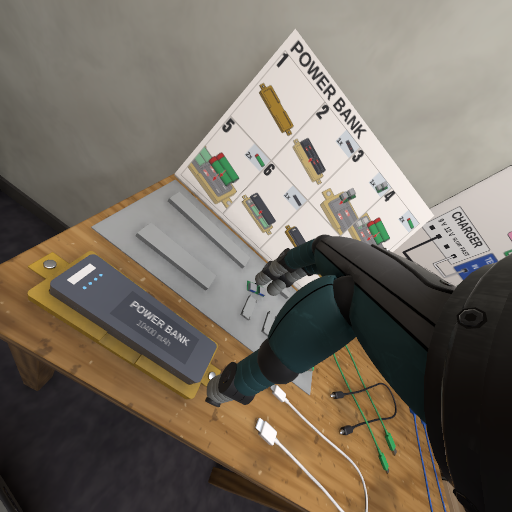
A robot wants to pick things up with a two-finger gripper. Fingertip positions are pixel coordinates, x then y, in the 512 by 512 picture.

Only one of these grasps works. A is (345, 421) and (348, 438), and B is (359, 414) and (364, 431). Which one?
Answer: A

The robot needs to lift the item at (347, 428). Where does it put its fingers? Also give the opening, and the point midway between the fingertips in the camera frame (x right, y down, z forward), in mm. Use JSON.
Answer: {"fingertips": [[348, 417], [353, 437]], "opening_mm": 27, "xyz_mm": [166, 298, 374]}

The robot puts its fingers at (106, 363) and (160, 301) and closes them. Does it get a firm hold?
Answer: Yes

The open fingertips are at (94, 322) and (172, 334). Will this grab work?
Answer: No

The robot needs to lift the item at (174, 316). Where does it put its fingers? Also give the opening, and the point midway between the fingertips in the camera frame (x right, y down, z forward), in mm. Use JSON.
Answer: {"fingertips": [[99, 361], [162, 300]], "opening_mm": 82, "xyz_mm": [-130, 76, 232]}

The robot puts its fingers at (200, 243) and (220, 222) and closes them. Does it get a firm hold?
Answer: Yes

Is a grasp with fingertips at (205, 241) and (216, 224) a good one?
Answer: Yes

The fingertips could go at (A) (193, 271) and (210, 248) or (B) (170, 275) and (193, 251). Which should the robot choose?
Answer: B

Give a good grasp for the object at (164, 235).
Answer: [[167, 270], [187, 248]]

